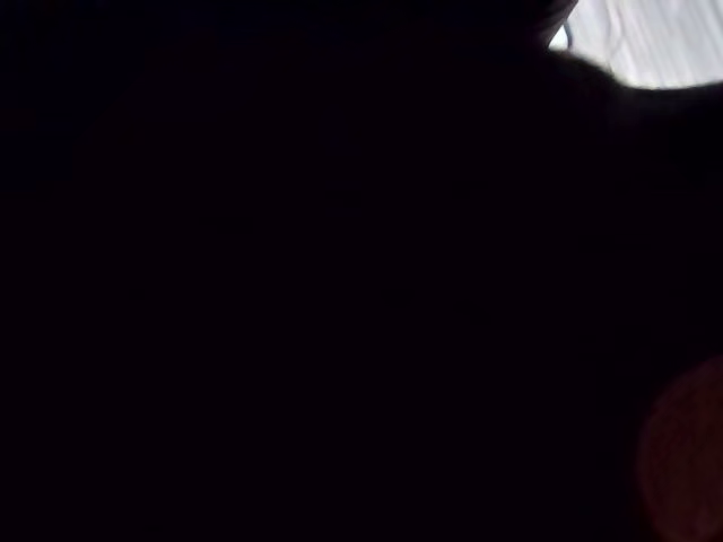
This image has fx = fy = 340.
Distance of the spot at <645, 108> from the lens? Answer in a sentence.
The distance between the lens and the spot at <645, 108> is 0.134 m.
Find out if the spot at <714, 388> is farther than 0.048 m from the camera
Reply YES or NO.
YES
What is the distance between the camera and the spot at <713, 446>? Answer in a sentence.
In this image, the depth of the spot at <713, 446> is roughly 0.082 m.
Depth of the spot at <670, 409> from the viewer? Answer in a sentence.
Relative to the camera, the spot at <670, 409> sits at a depth of 0.081 m.
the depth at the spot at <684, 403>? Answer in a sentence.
From where the picture was taken, the spot at <684, 403> is about 0.080 m away.
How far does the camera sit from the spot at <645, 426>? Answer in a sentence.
The camera sees the spot at <645, 426> at a depth of 0.083 m.
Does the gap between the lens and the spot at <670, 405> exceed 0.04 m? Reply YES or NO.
YES
